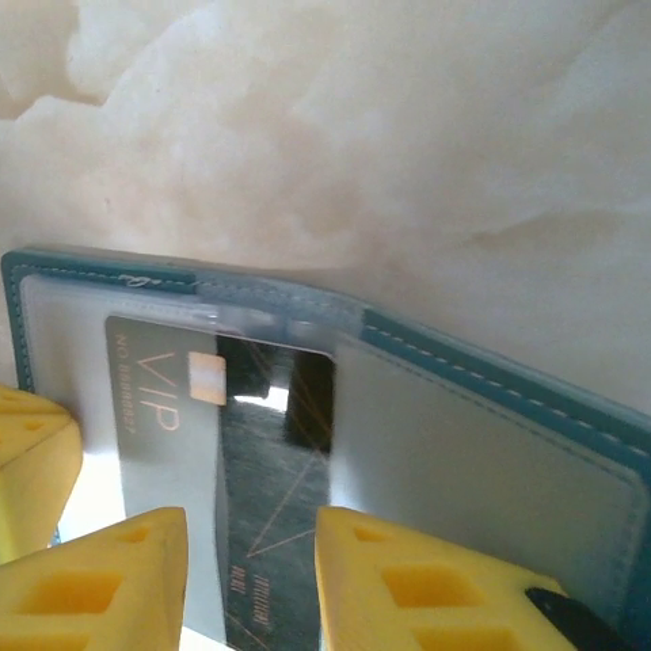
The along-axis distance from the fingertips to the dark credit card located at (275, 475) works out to 1.8 cm.
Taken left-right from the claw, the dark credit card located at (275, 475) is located 0.5 cm right.
